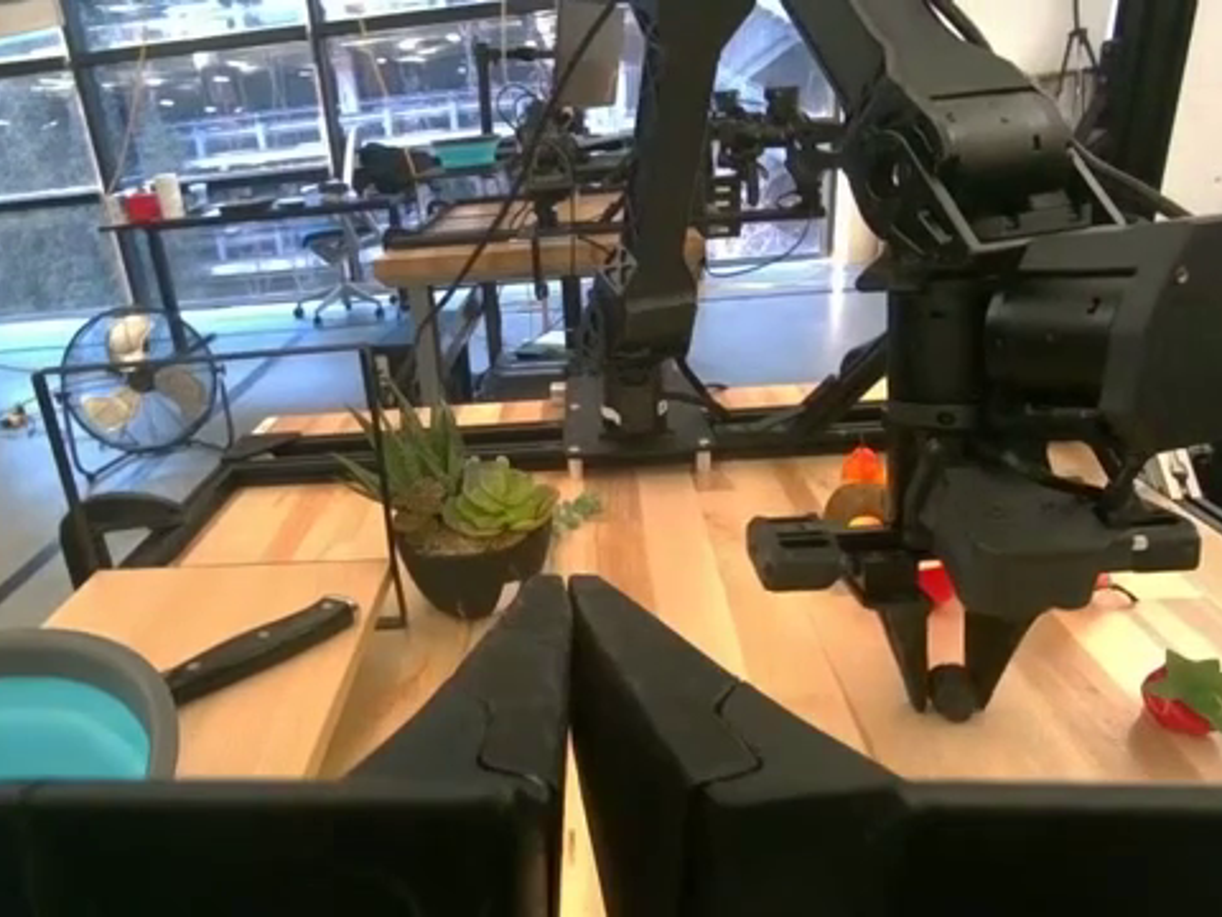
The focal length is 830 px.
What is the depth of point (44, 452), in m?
3.315
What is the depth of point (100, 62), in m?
3.928
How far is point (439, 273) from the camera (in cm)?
189.4
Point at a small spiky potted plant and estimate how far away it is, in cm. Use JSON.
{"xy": [472, 508], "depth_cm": 50.7}
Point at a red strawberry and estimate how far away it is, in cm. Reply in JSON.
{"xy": [1195, 704], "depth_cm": 36.4}
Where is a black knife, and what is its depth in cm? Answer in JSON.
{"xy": [260, 648], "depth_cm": 41.5}
